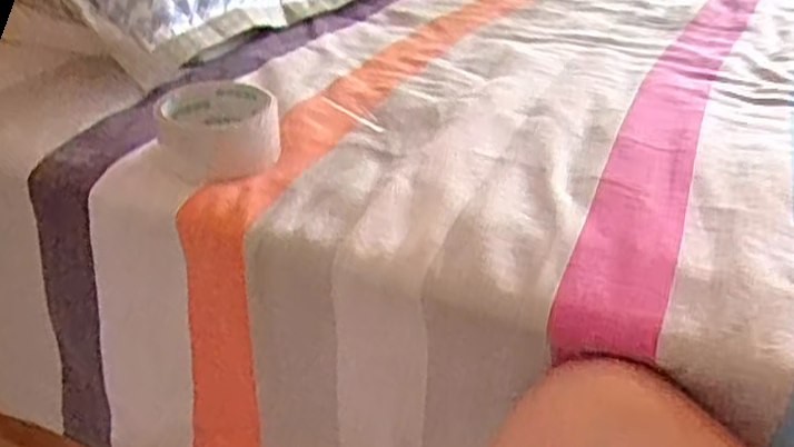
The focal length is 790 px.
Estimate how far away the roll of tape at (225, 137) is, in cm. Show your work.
Opposite edges: (156, 131), (280, 131)
Real size ≈ 9.3 cm
Size in pixels = 280 - 156 = 124 px
Distance from the camera = focal length * real size / size in pixels = 790 * 9.3 / 124 = 59.3 cm
